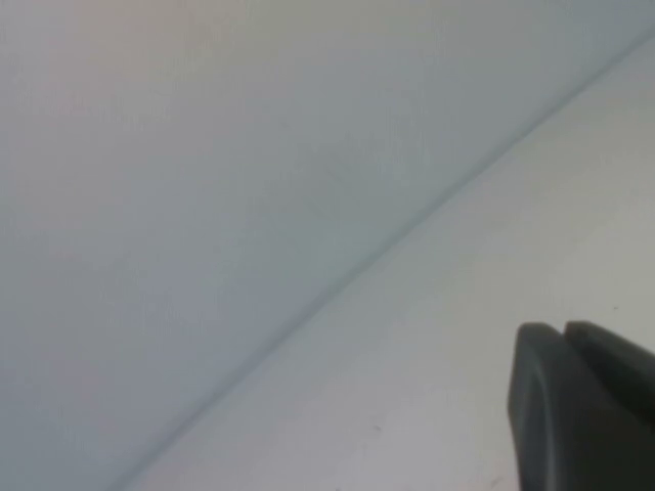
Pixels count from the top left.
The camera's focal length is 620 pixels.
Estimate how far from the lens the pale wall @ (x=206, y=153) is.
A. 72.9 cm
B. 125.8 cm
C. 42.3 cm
A
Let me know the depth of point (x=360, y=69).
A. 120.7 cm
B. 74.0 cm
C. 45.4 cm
B
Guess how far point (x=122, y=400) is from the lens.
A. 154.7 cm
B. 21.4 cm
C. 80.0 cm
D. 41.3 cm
C
